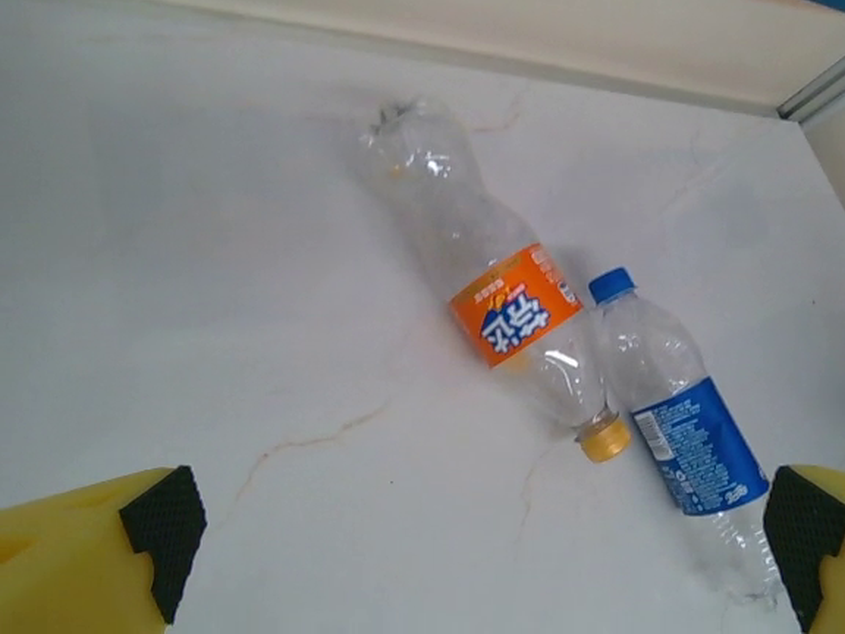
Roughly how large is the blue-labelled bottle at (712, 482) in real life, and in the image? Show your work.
Actual size ~ 24.8 cm
Edge pixels: (607, 272), (773, 604)
Apparent size = sqrt((773 - 607)**2 + (604 - 272)**2) = 371 px
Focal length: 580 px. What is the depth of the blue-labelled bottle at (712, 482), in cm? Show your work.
Depth = focal length * actual size / apparent size = 580 * 24.8 / 371 = 38.8 cm
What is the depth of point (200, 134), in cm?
35.9
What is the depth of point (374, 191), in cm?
39.9
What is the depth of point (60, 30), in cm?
34.7
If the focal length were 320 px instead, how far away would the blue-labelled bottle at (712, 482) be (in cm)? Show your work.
Depth = focal length * actual size / apparent size = 320 * 24.8 / 371 = 21.4 cm
